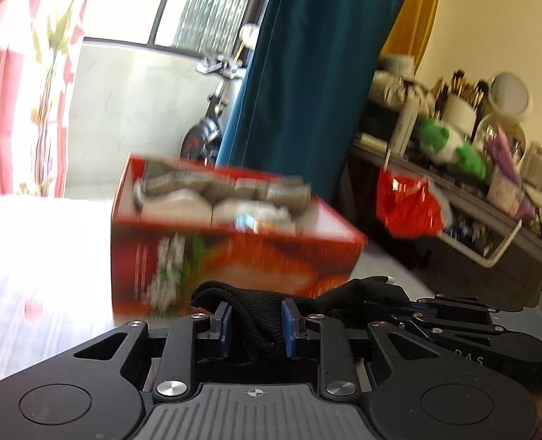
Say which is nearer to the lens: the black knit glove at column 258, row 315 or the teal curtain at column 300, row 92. black knit glove
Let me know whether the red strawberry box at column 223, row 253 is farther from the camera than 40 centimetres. nope
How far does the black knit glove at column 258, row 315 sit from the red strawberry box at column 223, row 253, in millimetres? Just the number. 161
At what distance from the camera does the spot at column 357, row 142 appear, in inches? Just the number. 26
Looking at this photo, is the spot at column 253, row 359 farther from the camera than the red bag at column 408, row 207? nope
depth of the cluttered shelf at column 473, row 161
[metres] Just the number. 0.59
